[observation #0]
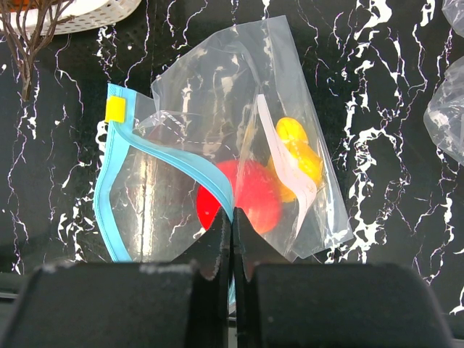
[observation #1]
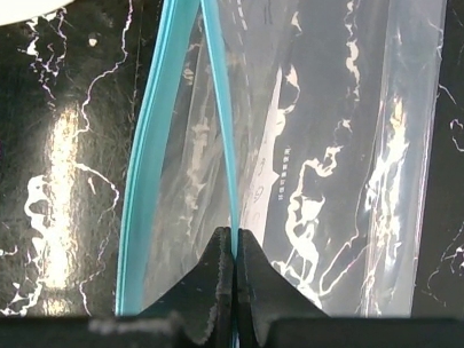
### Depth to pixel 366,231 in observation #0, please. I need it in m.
0.337 m

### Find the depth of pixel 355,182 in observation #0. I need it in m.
0.332 m

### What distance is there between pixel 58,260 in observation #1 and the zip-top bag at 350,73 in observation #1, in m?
0.225 m

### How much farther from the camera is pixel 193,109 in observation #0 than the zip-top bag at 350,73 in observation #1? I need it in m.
0.043 m

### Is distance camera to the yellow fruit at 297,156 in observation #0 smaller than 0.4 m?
yes

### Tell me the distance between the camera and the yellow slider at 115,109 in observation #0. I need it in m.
0.160 m

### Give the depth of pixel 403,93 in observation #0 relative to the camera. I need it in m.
0.320 m

